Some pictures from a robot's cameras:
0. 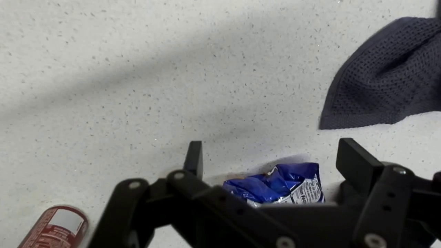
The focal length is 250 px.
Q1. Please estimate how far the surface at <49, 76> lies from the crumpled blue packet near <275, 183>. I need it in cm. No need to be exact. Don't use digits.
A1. Twenty-five centimetres

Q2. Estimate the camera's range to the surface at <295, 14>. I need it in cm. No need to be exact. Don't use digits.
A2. Twenty-three centimetres

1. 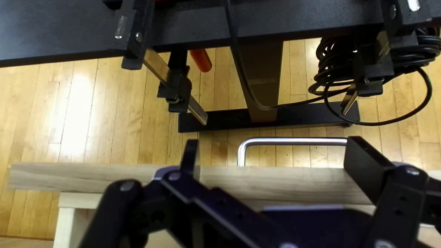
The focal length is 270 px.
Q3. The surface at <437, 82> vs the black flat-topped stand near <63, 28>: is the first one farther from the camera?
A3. Yes

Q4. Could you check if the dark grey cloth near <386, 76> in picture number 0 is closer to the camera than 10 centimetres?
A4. No

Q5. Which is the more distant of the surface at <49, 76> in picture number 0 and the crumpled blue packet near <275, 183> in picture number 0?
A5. The crumpled blue packet near <275, 183> in picture number 0

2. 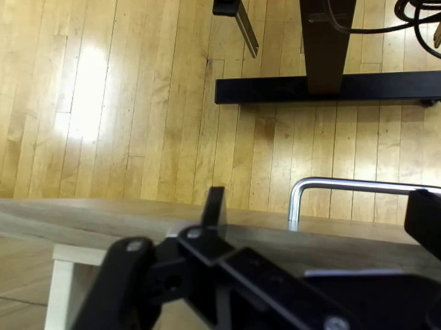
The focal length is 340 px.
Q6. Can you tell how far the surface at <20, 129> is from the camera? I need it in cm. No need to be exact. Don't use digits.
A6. One hundred seventeen centimetres

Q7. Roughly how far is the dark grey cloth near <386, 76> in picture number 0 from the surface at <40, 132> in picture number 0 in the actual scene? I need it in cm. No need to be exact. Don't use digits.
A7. Thirty-six centimetres

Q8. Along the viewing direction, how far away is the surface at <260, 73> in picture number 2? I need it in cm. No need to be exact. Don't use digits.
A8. Ninety-seven centimetres

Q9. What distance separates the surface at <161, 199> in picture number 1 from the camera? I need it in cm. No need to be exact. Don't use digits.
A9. Eleven centimetres

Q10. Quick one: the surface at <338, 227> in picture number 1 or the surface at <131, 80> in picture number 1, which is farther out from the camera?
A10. The surface at <131, 80> in picture number 1

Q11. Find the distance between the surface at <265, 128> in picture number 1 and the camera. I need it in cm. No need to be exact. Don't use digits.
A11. Ninety-two centimetres

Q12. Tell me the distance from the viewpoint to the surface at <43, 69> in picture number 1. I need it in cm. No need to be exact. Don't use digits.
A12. One hundred sixteen centimetres

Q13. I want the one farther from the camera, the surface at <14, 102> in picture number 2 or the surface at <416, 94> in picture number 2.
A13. The surface at <14, 102> in picture number 2

